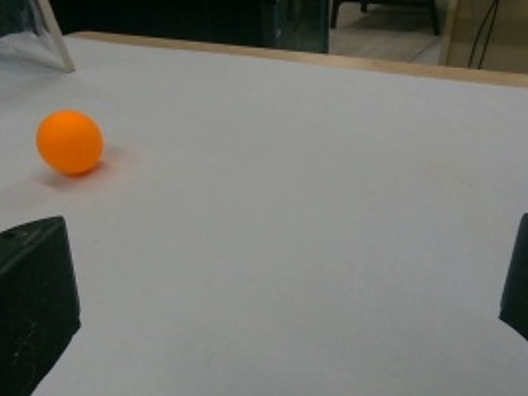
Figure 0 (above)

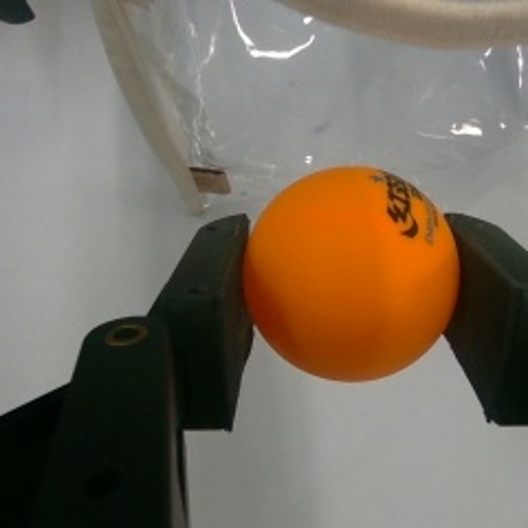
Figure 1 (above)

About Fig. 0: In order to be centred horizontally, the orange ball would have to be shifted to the right.
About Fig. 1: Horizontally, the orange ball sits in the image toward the right.
